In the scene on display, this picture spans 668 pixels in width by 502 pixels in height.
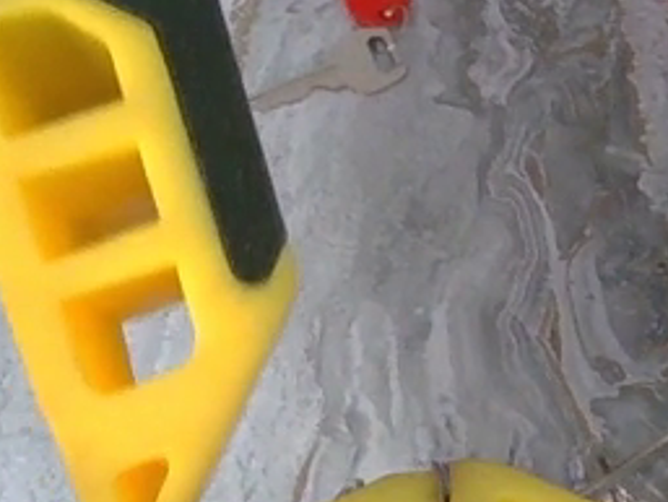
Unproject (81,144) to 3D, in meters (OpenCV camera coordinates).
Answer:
(-0.022, -0.009, 0.091)

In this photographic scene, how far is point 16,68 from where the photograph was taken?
0.092 metres

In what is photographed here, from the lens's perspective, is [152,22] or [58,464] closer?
[152,22]

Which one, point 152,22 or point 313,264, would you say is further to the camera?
point 313,264

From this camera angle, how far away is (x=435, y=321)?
0.980 ft

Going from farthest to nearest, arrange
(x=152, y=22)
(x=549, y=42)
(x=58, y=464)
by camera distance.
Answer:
(x=549, y=42) > (x=58, y=464) > (x=152, y=22)

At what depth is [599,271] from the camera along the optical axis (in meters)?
0.299

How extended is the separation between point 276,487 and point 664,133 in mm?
159

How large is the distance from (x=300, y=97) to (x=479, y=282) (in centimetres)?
8.8

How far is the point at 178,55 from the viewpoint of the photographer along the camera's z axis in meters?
0.091

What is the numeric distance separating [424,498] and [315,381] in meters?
0.211

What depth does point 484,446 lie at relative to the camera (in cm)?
28.2

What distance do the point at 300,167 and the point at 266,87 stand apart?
1.34 inches

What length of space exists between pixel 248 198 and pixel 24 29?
24 millimetres

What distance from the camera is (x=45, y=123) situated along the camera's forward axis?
0.318 feet

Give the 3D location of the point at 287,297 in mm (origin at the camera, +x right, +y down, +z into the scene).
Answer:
(-4, 4, 98)

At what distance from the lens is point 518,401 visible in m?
0.286

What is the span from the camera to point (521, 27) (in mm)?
339

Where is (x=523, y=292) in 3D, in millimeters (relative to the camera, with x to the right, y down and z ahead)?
(56, 12, 299)

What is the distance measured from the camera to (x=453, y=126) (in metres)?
0.325

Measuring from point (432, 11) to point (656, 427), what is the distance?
0.517 ft

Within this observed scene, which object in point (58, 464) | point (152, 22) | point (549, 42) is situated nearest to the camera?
point (152, 22)
